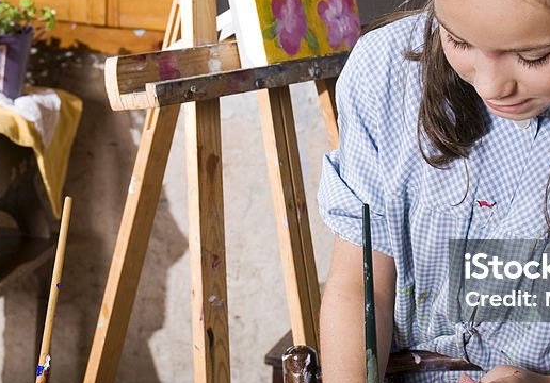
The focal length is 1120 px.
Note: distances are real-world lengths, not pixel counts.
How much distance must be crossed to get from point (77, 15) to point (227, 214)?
68 cm

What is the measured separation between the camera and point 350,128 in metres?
1.43

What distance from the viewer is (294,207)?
213cm

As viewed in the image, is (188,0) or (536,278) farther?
(188,0)

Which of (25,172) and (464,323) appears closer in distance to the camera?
(464,323)

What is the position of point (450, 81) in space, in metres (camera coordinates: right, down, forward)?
(0.21, -0.13, 1.34)

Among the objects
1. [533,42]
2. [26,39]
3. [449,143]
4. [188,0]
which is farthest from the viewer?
[26,39]

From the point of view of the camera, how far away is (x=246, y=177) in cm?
306

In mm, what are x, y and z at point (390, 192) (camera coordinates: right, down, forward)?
(146, 1, 1408)

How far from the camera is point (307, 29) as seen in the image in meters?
2.06

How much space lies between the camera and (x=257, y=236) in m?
3.08

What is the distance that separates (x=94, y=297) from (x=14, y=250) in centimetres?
32

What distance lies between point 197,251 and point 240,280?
1.19m

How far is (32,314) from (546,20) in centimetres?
247

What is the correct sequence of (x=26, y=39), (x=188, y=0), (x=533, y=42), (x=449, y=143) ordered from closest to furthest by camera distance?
1. (x=533, y=42)
2. (x=449, y=143)
3. (x=188, y=0)
4. (x=26, y=39)

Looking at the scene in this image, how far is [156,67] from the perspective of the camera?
70.8 inches

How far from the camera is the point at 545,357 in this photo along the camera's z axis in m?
1.39

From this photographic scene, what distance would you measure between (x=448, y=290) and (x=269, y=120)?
28.8 inches

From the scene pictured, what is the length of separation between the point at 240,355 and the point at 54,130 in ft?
2.68

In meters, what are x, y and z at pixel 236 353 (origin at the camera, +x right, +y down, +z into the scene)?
(-0.11, 0.46, 3.19)

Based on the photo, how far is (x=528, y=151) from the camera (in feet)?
4.46

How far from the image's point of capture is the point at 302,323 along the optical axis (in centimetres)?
216

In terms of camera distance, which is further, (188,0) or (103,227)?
(103,227)
